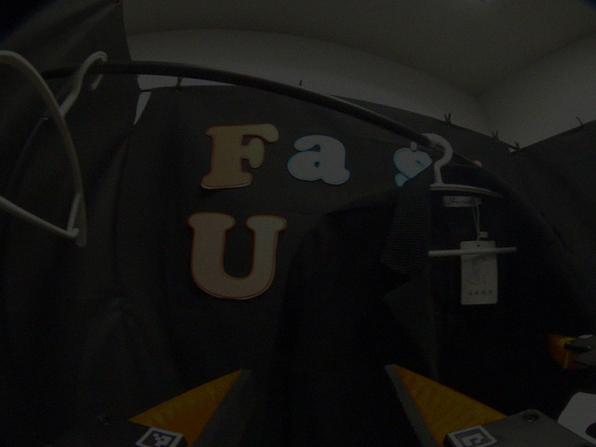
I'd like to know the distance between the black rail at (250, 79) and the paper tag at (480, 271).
Close to 34.7 cm.
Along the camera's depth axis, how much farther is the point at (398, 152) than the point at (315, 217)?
I'd say 13.7 cm.
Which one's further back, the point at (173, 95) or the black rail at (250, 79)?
The point at (173, 95) is the farther one.
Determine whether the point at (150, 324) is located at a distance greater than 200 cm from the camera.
No
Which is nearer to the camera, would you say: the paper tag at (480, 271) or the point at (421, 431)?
The point at (421, 431) is closest.
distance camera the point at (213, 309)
Depth: 78.0 cm.
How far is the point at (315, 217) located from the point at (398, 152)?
That's roughly 47.3 cm.
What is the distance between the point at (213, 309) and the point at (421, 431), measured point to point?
About 80.9 cm apart.
